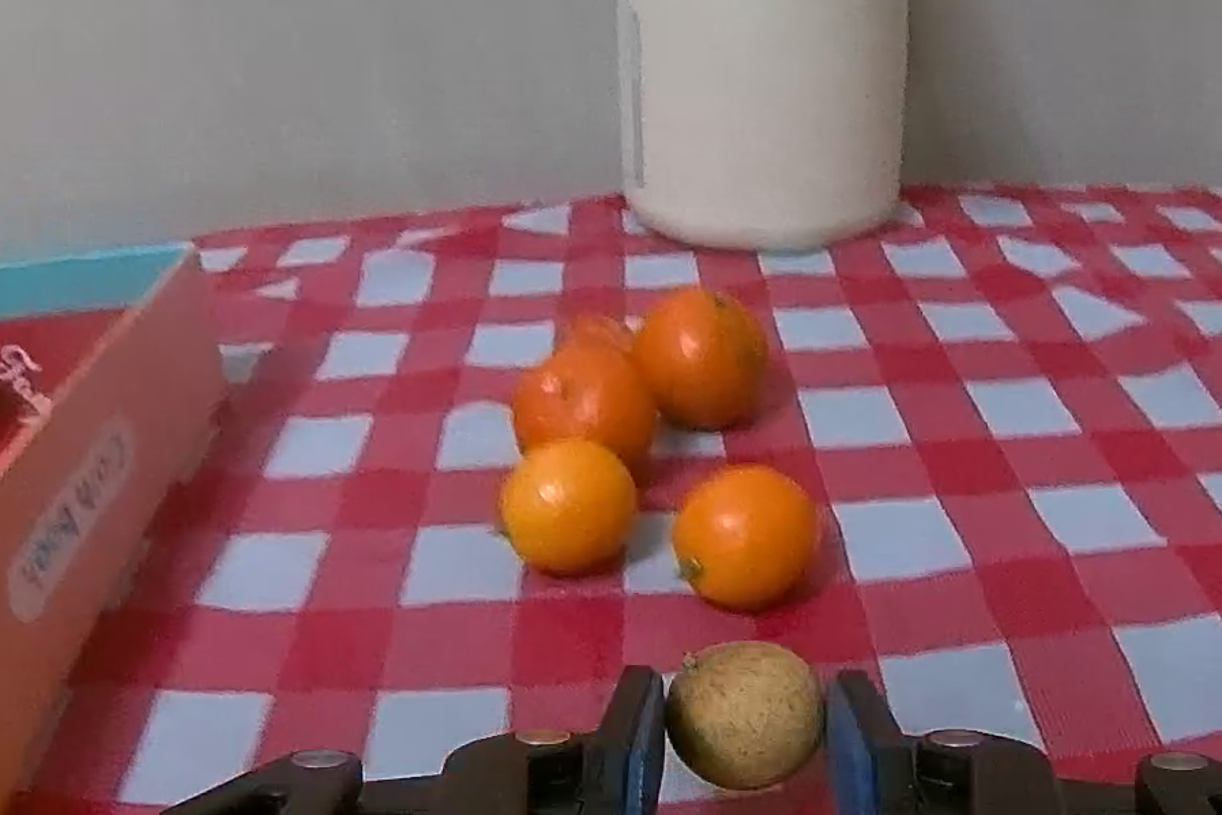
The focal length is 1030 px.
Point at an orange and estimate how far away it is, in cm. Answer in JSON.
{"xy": [744, 530], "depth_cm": 22.3}
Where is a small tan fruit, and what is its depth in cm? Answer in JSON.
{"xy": [744, 709], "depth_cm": 13.2}
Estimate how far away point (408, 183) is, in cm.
52.3
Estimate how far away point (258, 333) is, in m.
0.365
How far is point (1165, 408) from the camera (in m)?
0.315
